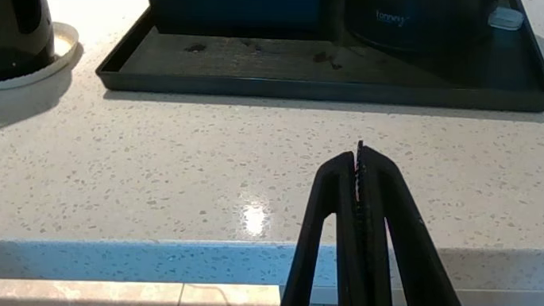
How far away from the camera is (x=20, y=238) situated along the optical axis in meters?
0.307

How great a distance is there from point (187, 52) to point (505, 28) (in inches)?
10.96

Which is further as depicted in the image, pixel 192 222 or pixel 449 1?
pixel 449 1

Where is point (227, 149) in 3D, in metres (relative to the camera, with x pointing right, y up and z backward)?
(-0.030, 0.002, -0.357)

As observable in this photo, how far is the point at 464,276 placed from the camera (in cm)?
28.0

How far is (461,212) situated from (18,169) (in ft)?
0.961

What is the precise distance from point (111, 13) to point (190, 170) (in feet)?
0.890

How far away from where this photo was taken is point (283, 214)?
30.2cm

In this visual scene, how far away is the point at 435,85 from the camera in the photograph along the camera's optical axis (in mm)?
391

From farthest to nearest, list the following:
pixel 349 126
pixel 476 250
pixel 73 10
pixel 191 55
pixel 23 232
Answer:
pixel 73 10
pixel 191 55
pixel 349 126
pixel 23 232
pixel 476 250

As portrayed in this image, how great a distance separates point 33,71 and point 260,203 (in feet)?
0.835

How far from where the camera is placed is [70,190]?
340mm

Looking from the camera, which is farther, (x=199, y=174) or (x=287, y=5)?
(x=287, y=5)

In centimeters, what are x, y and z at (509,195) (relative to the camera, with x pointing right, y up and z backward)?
(14.2, -2.5, -29.4)

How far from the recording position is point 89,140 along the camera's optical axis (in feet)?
1.252

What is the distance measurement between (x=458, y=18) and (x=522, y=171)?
0.162 metres

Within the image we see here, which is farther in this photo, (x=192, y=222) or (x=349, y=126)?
(x=349, y=126)

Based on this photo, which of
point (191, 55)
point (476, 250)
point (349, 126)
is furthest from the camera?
point (191, 55)

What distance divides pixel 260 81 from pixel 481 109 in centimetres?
16.6

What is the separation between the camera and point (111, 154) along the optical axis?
367 mm

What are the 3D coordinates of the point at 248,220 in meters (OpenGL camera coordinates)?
(-0.014, -0.040, -0.302)

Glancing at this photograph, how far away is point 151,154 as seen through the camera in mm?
362

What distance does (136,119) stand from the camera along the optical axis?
1.306ft
